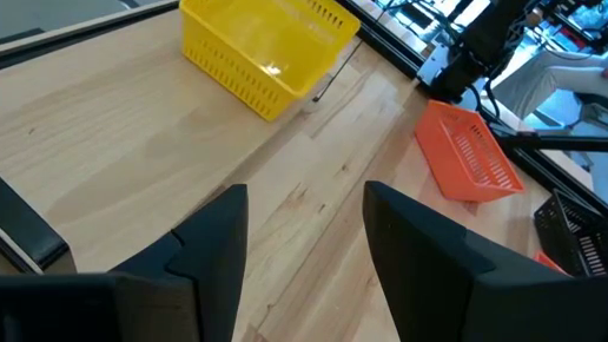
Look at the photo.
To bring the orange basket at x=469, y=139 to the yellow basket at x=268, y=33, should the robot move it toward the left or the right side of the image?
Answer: left
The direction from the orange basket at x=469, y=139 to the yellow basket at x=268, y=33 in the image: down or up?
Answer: up
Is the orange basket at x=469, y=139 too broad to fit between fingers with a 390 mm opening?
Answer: no
